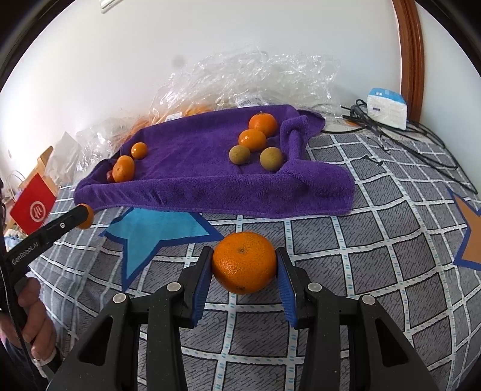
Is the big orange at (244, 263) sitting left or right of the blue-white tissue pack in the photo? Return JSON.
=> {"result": "left"}
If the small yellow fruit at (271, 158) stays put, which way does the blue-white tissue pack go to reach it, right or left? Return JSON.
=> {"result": "left"}
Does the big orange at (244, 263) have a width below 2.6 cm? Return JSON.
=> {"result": false}
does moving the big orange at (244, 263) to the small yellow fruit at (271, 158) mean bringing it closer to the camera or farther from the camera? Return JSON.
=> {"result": "farther"}
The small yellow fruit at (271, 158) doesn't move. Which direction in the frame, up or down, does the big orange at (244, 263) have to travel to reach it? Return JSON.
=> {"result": "up"}
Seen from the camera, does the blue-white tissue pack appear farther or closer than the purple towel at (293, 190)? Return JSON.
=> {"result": "farther"}
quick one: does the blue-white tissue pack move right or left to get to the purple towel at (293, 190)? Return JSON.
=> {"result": "left"}
